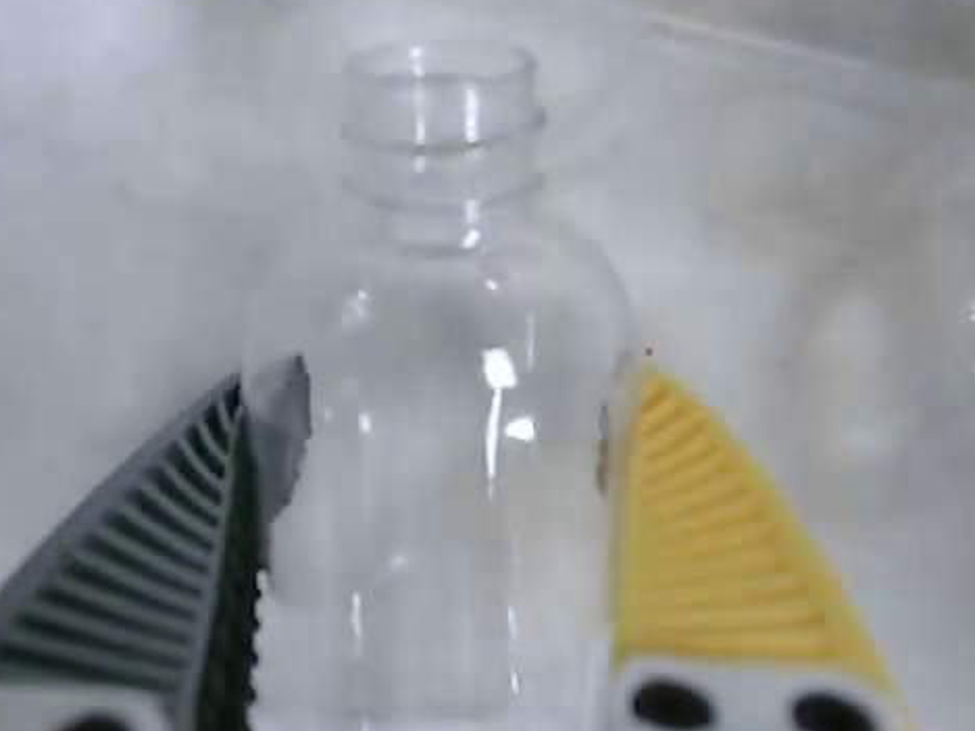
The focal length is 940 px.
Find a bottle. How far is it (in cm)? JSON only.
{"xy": [453, 321], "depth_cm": 13.5}
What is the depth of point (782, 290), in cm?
13.1
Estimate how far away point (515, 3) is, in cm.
12.1
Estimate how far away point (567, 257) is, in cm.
13.3
